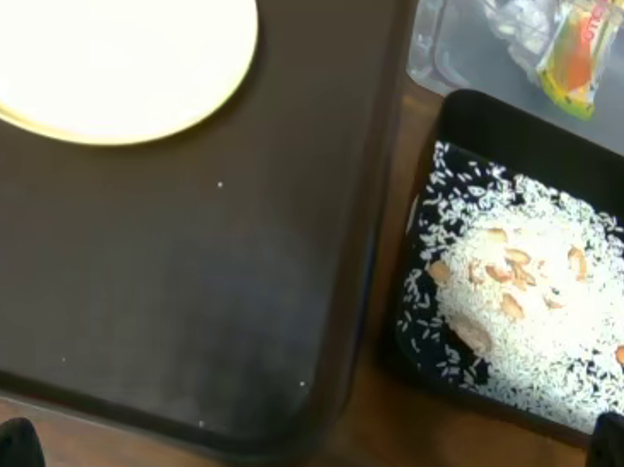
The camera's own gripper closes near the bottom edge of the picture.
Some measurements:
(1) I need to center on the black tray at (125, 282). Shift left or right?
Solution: Left.
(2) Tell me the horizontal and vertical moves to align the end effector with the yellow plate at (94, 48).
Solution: Left 124mm, up 51mm.
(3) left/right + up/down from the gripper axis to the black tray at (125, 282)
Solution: Left 89mm, down 52mm.
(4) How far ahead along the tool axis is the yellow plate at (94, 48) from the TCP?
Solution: 272mm.
